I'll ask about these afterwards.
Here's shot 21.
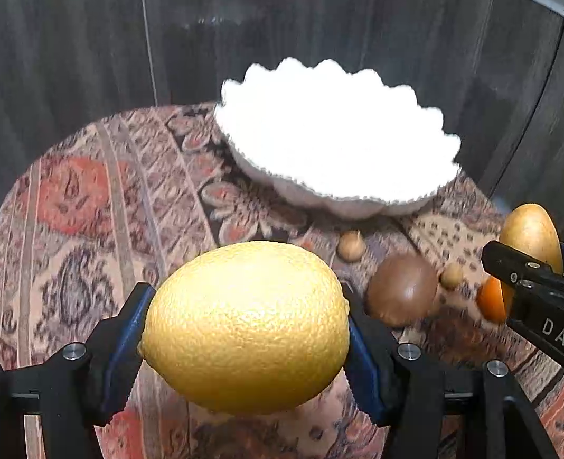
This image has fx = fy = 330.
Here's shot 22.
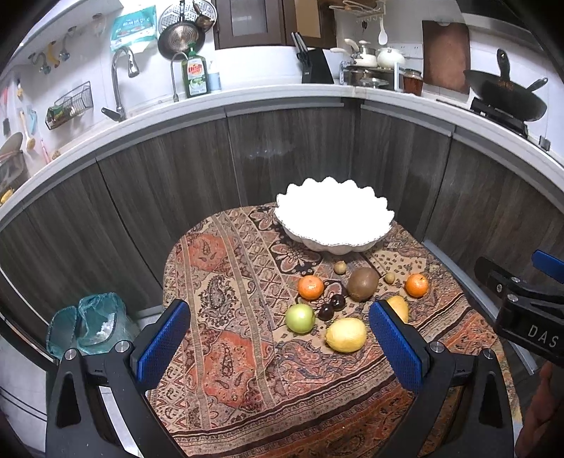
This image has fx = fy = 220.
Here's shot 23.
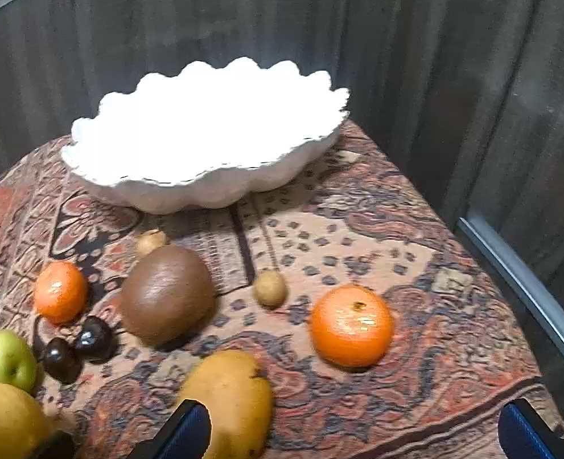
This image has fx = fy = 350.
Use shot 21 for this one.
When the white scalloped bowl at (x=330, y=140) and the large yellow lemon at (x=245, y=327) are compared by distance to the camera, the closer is the large yellow lemon.
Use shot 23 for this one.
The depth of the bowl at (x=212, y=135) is 0.393 m.
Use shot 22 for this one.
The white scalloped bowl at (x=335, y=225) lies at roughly 0.531 m from the camera.
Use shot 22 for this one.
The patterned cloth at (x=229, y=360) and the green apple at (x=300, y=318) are 0.130 m apart.
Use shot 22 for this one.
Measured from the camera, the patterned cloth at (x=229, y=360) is 0.296 m away.
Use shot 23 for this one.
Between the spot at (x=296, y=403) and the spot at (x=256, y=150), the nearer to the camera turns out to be the spot at (x=296, y=403).
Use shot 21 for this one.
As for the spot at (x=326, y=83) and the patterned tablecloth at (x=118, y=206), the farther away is the spot at (x=326, y=83).
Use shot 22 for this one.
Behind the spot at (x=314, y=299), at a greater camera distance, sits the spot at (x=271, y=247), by 0.122 m.
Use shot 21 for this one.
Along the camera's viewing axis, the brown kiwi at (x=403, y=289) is 0.233 m out.
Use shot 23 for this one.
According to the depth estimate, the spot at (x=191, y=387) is 0.156 m from the camera.
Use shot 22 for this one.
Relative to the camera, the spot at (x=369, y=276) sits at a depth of 0.356 m.
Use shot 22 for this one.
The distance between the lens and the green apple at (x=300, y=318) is 0.314 m.
